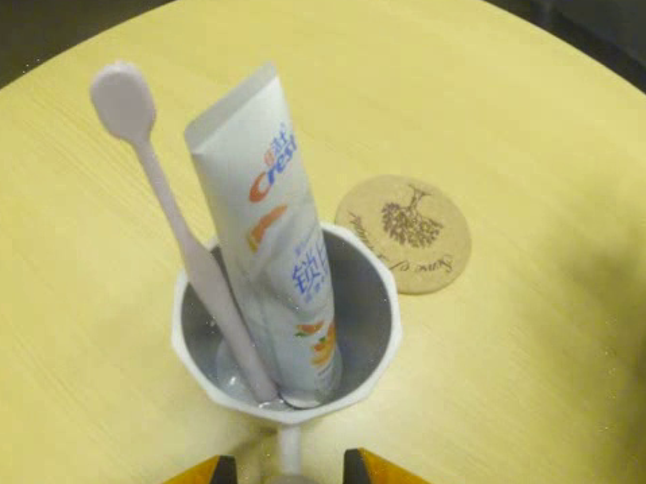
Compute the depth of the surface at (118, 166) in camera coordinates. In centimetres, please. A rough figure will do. 32 cm
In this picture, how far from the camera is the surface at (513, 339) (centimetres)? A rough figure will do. 27 cm
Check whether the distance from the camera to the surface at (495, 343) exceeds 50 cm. no
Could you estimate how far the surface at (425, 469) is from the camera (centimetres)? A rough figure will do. 22 cm
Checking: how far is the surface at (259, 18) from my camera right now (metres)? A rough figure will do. 0.47 m
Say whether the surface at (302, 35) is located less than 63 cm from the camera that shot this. yes
